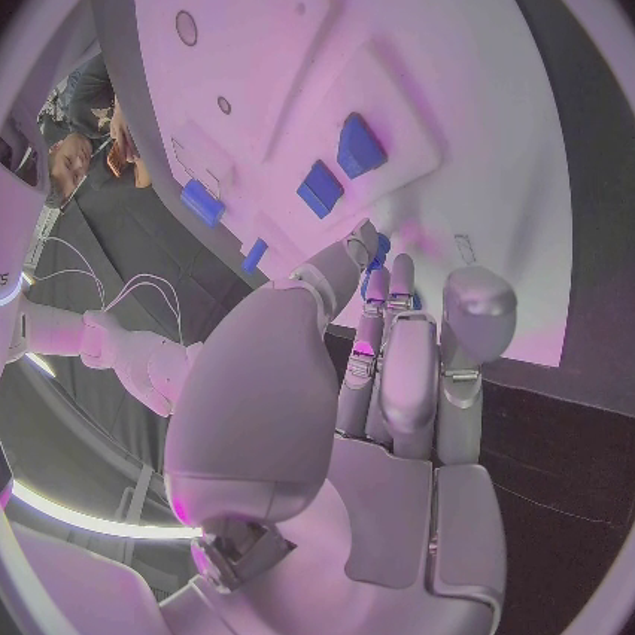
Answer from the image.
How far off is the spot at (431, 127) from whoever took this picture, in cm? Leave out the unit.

6.2

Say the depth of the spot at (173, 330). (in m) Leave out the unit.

0.977

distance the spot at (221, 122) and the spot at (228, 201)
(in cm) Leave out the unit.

12.4

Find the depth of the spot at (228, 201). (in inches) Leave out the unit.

9.3

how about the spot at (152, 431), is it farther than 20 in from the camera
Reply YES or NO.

YES

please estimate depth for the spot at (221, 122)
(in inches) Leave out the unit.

4.7

